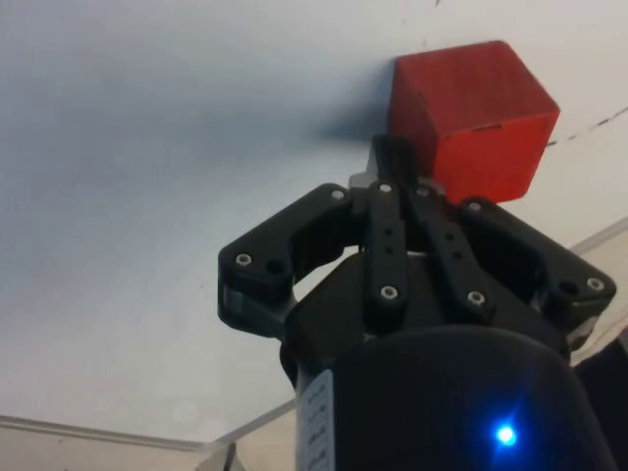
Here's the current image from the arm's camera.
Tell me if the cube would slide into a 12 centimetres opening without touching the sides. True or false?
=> True.
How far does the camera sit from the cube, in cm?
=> Approximately 22.0 centimetres.
